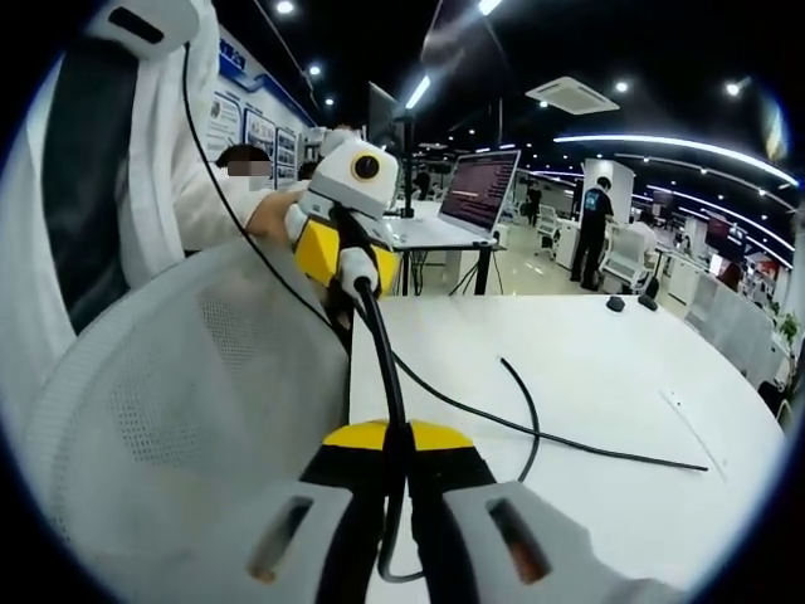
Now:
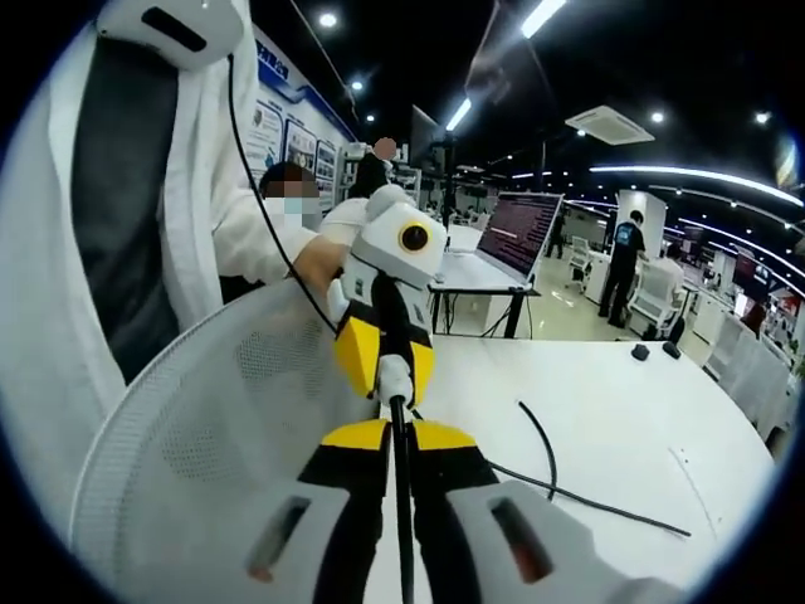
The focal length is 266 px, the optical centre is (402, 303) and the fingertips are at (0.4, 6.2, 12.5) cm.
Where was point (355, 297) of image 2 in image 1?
[313, 212]
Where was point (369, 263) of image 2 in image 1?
[324, 195]
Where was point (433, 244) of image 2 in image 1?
[384, 173]
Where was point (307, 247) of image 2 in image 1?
[263, 202]
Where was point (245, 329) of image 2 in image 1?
[206, 280]
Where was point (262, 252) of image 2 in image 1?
[219, 215]
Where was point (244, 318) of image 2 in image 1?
[204, 270]
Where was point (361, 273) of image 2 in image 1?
[317, 202]
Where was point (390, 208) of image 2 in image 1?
[342, 144]
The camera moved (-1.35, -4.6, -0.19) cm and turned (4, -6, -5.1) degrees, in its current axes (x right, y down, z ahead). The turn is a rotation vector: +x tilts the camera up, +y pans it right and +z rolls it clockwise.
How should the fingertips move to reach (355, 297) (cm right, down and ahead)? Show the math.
In image 1: (313, 212)
Lens distortion: too large to triangulate
Depth ≈ 18.6 cm
Right of the camera = (x - centre x) * depth / focal length = (355 - 402) * 18.6 / 266 = -3.3 cm
Down from the camera = (y - centre y) * depth / focal length = (297 - 303) * 18.6 / 266 = -0.4 cm
From the fingertips = (right, down, depth) - fingertips = (-3.3, -0.4, 18.6) - (0.4, 6.2, 12.5) = (-3.7, -6.6, 6.1) cm
Would the fingertips close on that exact spot? no
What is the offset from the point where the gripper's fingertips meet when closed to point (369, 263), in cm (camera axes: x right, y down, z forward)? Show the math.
In image 1: (324, 195)
Lens distortion: too large to triangulate
Depth ≈ 22.2 cm
Right of the camera = (x - centre x) * depth / focal length = (369 - 402) * 22.2 / 266 = -2.8 cm
Down from the camera = (y - centre y) * depth / focal length = (263 - 303) * 22.2 / 266 = -3.3 cm
From the fingertips = (right, down, depth) - fingertips = (-2.8, -3.3, 22.2) - (0.4, 6.2, 12.5) = (-3.2, -9.5, 9.7) cm
Would the fingertips close on that exact spot? no
